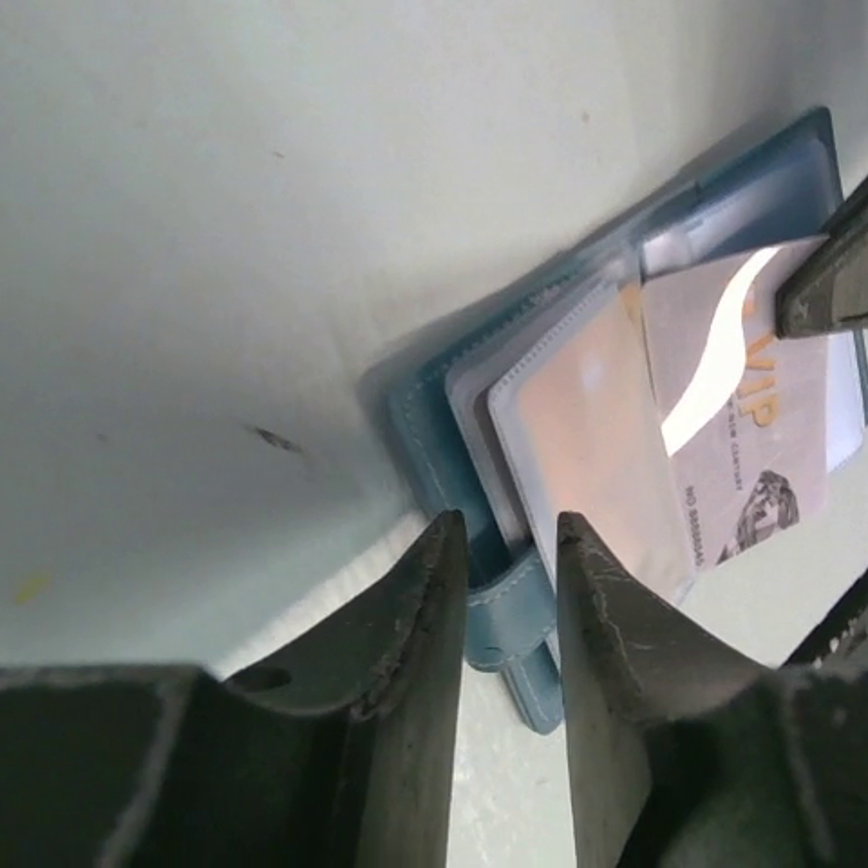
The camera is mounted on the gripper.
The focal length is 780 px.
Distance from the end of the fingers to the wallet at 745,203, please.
About 107 mm.

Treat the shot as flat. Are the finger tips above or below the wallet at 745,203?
Below.

